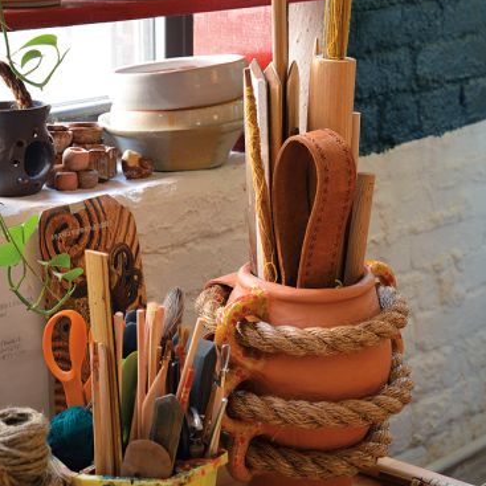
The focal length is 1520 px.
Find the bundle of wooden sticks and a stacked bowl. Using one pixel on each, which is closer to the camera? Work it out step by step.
Bundle of wooden sticks: at (307, 137), depth ~ 155.2 cm
Stacked bowl: at (178, 110), depth ~ 196.6 cm
Compare the depths: 155.2 < 196.6
Closer to the camera: bundle of wooden sticks
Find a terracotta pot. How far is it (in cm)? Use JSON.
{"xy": [305, 382], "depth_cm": 157.6}
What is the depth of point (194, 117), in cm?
196.6
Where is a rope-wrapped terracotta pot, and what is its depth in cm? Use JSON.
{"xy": [309, 382], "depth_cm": 157.6}
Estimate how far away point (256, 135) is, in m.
1.616
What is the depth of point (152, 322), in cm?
151.9
